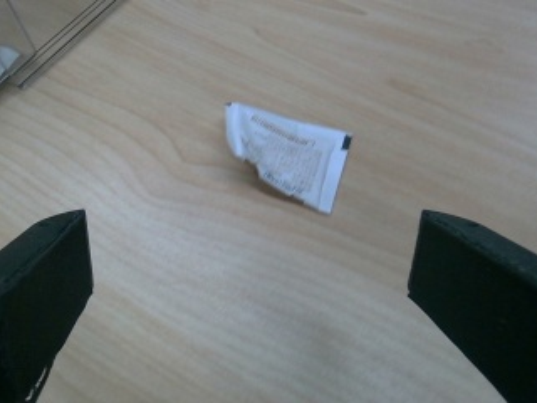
Question: What does the white packet at (x=294, y=150) measure across?
[A] 5.8 cm
[B] 3.2 cm
Answer: A

Question: I'd like the distance from the camera to the white packet at (x=294, y=150).
[A] 29.0 cm
[B] 18.3 cm
[C] 11.6 cm
[D] 45.8 cm
Answer: B

